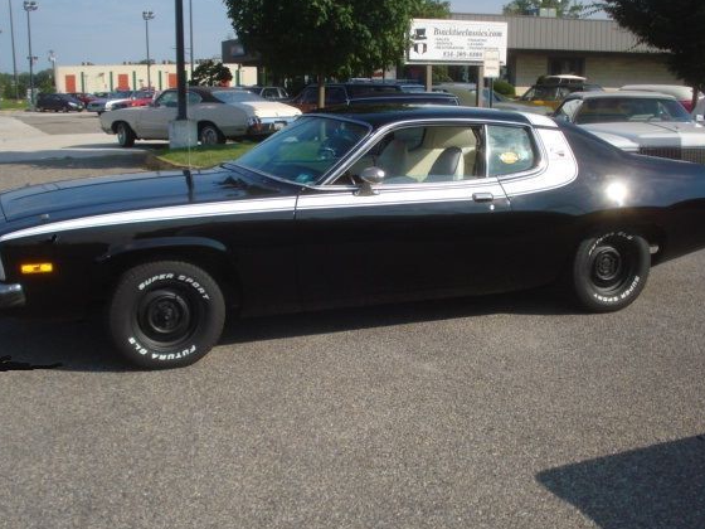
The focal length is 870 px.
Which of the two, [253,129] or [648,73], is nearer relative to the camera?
[253,129]

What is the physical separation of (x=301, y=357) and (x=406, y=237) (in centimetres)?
99

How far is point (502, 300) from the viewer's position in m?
6.65

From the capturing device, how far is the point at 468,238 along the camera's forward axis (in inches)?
222

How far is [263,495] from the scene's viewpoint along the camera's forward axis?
3552mm

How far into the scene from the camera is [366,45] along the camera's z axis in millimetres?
16016

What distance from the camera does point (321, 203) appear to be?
527 centimetres

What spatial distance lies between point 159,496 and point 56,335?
246 cm

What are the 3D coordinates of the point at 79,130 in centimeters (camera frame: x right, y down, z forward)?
(-976, -480, 3115)

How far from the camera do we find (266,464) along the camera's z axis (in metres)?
3.84

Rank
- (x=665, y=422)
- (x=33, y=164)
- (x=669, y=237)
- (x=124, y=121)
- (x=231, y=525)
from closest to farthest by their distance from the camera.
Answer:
(x=231, y=525)
(x=665, y=422)
(x=669, y=237)
(x=33, y=164)
(x=124, y=121)

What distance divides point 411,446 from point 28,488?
1681 millimetres

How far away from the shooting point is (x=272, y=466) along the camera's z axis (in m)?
3.82

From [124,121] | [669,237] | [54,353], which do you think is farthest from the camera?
[124,121]

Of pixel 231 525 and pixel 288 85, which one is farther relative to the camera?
pixel 288 85

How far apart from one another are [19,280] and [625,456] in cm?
324

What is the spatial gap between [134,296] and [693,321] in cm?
384

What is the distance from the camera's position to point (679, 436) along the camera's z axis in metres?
4.18

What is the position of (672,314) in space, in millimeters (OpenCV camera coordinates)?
(2332, 362, 6305)

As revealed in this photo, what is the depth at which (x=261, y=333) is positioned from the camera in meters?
5.79

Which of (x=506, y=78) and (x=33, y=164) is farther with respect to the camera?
(x=506, y=78)

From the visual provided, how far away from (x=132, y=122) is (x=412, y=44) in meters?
6.71

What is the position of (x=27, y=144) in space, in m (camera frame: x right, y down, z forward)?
(-8.62, -3.18, 23.04)
